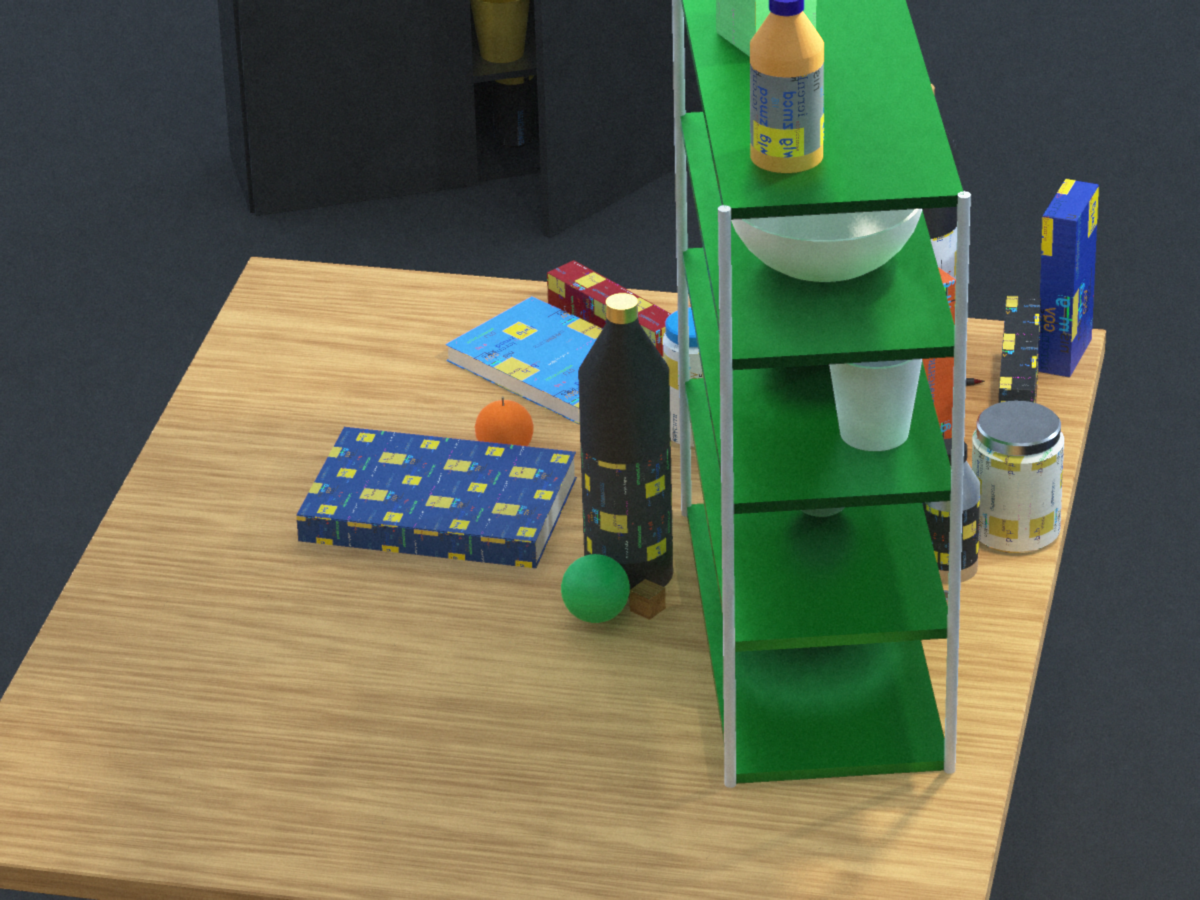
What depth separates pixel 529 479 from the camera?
164.36 inches

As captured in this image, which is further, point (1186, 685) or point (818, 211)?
point (1186, 685)

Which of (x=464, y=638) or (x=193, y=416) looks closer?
(x=464, y=638)

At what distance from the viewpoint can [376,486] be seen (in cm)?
417.1

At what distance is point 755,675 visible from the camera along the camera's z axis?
3914 mm

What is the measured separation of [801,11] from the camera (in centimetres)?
345.7

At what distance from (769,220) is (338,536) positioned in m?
0.660

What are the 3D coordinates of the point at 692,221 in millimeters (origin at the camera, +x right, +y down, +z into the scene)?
(133, -330, 5955)

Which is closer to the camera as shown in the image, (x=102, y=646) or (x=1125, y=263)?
(x=102, y=646)

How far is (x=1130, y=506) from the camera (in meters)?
5.299

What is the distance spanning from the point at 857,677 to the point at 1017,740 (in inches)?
6.67

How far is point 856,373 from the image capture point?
11.937 ft

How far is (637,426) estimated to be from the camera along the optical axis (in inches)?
155.29

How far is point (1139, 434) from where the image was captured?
544.3 centimetres

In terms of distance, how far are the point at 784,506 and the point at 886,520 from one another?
0.257 metres

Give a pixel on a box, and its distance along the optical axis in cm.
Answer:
(1067, 277), 431.0 cm

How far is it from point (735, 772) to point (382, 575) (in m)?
0.492

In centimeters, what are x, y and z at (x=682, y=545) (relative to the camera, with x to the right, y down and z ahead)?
(8.2, 9.5, 412.4)
